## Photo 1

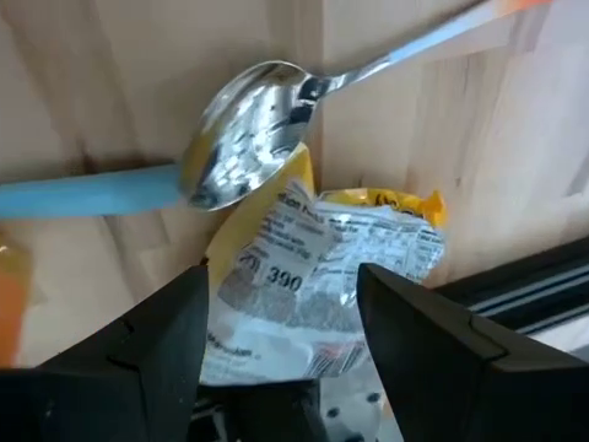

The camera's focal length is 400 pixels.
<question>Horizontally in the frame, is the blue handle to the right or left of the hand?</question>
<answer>Left</answer>
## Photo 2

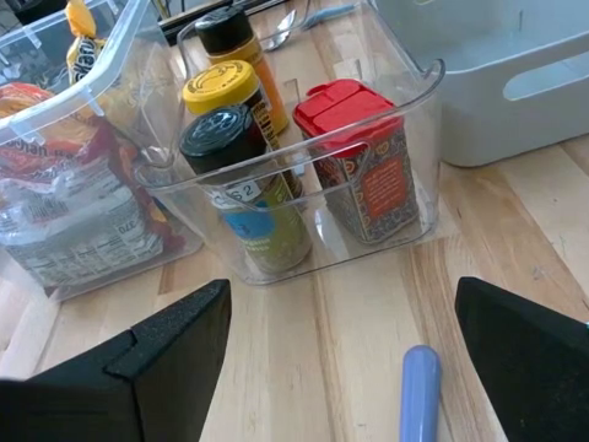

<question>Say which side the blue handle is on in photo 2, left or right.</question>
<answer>Right</answer>
